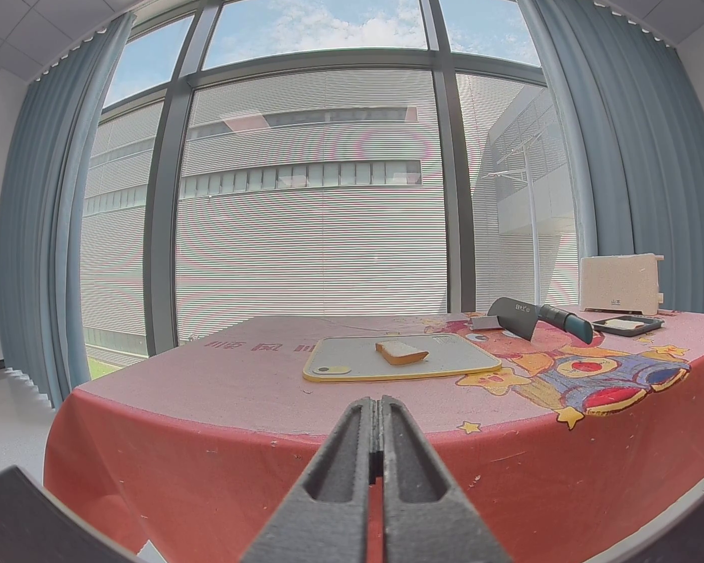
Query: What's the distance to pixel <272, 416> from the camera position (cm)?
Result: 21.7 centimeters
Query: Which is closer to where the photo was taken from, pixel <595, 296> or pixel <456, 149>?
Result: pixel <595, 296>
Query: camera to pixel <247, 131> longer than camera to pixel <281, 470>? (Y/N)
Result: Y
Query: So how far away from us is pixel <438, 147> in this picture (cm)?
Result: 110.8 centimeters
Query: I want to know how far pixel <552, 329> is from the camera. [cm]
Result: 46.2 centimeters
